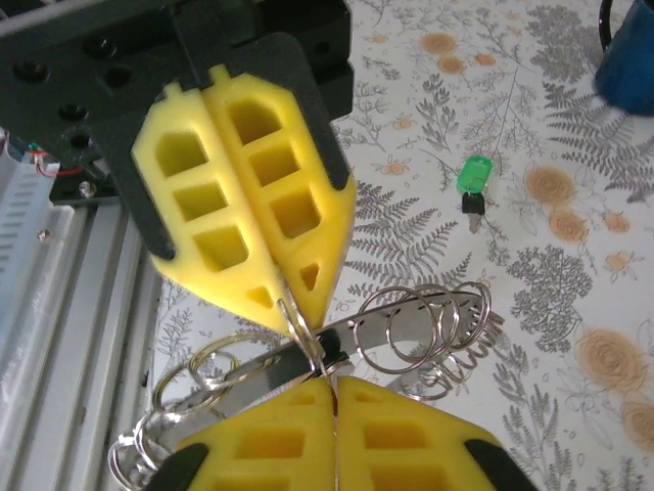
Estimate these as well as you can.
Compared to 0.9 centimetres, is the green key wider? Yes.
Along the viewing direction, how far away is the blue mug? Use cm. 35.6 centimetres.
